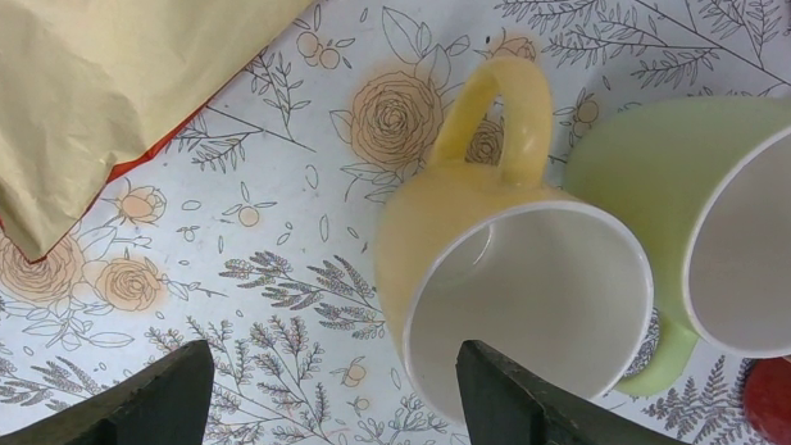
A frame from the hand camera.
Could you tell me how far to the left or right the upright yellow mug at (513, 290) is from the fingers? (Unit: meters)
0.08 right
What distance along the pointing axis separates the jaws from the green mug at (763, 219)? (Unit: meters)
0.08
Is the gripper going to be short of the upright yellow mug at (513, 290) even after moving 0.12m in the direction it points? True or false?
false
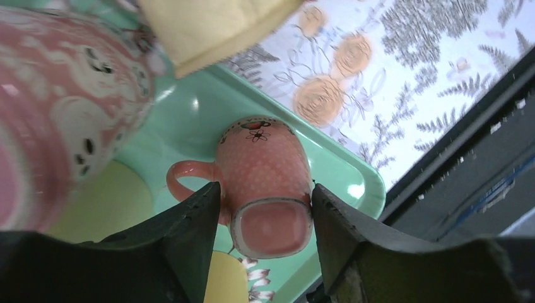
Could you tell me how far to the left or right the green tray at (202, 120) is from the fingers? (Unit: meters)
0.05 left
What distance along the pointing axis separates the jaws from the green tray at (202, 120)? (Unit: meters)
0.07
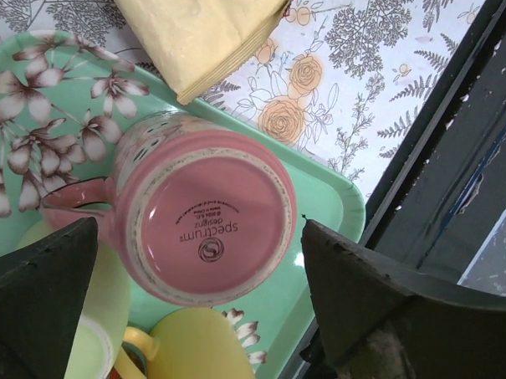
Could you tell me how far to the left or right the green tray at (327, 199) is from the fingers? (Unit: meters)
0.11 right
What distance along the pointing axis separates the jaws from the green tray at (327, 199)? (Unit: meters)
0.11
